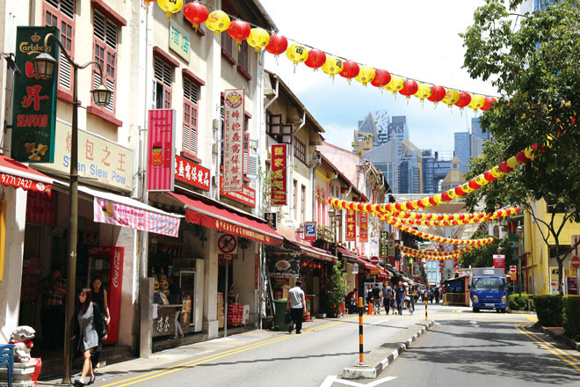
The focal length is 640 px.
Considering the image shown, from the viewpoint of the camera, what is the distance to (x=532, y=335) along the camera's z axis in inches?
845

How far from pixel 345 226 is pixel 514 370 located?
3334cm

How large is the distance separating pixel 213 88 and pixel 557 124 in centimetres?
990

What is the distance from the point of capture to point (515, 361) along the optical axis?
44.8ft

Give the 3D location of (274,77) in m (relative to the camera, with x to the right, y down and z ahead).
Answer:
(-0.63, -4.73, 26.11)

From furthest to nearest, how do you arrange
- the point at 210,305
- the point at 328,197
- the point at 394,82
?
the point at 328,197 → the point at 210,305 → the point at 394,82

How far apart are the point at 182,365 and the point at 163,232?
2.71 metres

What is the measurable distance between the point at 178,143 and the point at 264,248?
7.56 m

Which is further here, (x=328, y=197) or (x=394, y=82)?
(x=328, y=197)

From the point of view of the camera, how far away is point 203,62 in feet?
63.3

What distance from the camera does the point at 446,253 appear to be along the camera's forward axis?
7738 centimetres

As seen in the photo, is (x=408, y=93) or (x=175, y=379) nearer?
(x=175, y=379)

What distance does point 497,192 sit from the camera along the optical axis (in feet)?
90.3

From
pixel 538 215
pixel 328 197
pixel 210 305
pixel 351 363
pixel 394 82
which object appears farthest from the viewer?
pixel 538 215

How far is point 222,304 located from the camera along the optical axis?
20281 millimetres

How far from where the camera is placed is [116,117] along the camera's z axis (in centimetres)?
1412

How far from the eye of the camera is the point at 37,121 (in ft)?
34.3

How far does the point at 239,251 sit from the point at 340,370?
1137cm

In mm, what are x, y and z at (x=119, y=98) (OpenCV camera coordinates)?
(-3808, -2116, 14297)

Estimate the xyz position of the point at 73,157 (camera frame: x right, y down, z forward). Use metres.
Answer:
(-3.56, -0.59, 10.50)

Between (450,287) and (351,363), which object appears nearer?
(351,363)

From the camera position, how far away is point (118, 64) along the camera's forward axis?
46.9ft

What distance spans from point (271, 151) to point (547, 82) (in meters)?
13.6
